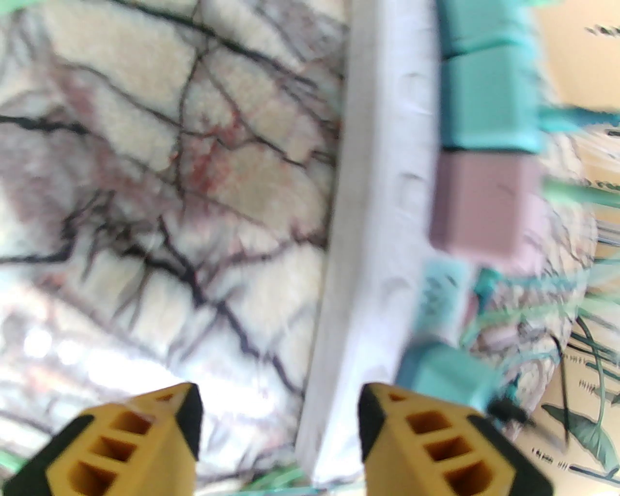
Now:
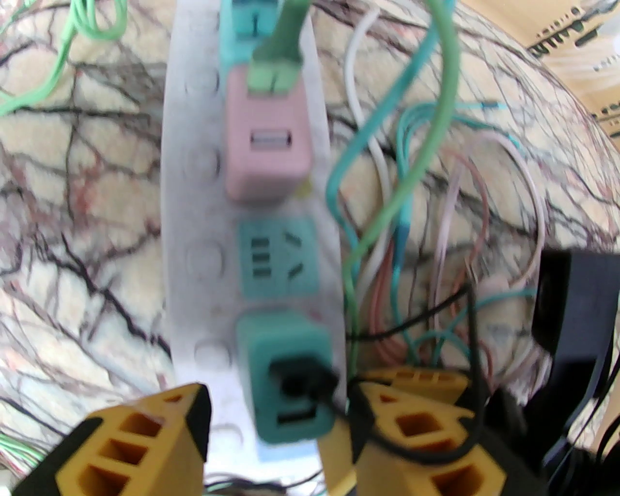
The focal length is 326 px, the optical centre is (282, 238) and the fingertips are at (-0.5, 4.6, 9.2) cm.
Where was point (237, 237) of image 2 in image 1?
[419, 276]
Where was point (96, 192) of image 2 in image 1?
[227, 168]
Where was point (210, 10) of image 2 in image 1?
[426, 3]
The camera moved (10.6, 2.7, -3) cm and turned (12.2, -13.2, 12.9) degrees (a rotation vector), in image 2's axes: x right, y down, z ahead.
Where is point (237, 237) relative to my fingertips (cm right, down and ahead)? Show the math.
Match in image 1: (419, 276)
Lens distortion: small
With the camera's turn undone = (419, 276) rotated by (-12.2, 13.2, -12.9) degrees = (542, 312)
Parallax in x = 542 - 237 = 305 px
Pixels from centre = 542 - 282 = 260 px
Depth = (focal length · move right - pixels from centre · move ahead) / parallax = (326 · 10.6 - 260 · (-3)) / 305 = (3455.6 - (-780)) / 305 = 4235.6 / 305 = 13.9 cm
Right of the camera = (x - centre x) · depth / focal length = (237 - 282) · 13.9 / 326 = -1.9 cm
Down from the camera = (y - centre y) · depth / focal length = (237 - 238) · 13.9 / 326 = 0.0 cm
From the fingertips = (right, down, depth) - fingertips = (-1.9, 0.0, 13.9) - (-0.5, 4.6, 9.2) = (-1.4, -4.6, 4.7) cm
Between the fingers? no
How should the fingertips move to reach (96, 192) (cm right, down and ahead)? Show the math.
Match in image 1: (227, 168)
Lens distortion: too large to triangulate
Depth by eye ≈ 15.3 cm
Right of the camera ≈ -10.1 cm
Down from the camera ≈ -2.5 cm
From the fingertips = (right, down, depth) - fingertips = (-10.1, -2.5, 15.3) - (-0.5, 4.6, 9.2) = (-9.6, -7.1, 6.1) cm
Between the fingers? no
